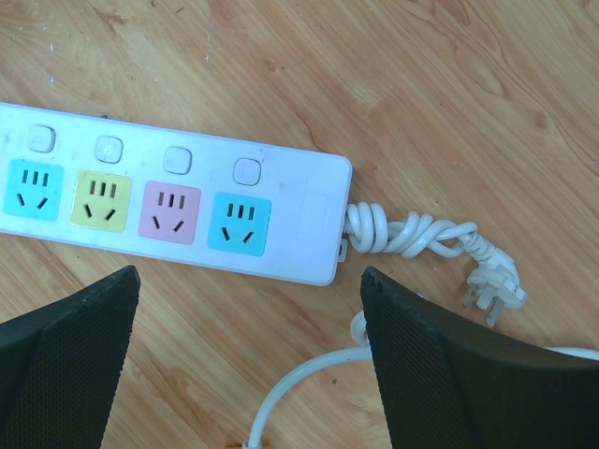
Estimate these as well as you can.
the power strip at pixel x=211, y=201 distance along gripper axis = 3.2 inches
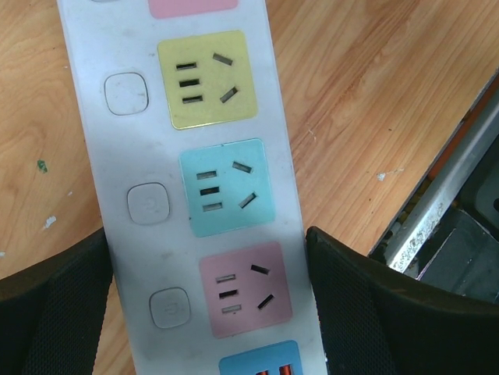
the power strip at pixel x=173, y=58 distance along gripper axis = 1.4 inches
